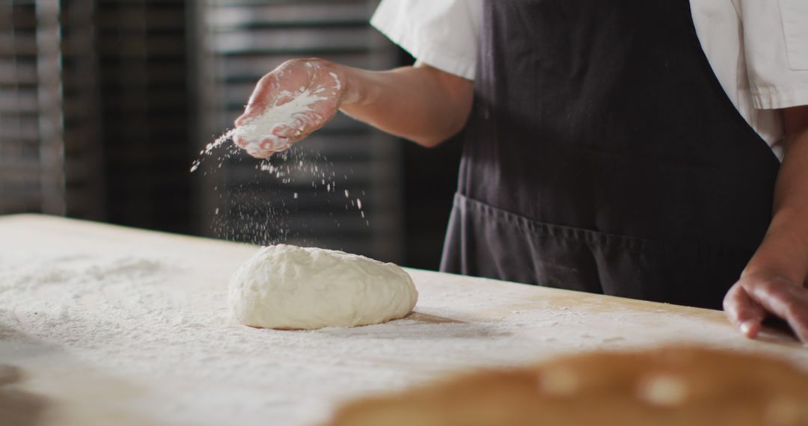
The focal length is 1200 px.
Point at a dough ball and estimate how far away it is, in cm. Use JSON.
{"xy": [319, 290], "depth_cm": 145.9}
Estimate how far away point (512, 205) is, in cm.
178.4
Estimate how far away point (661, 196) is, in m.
1.636
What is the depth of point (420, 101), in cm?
183.5
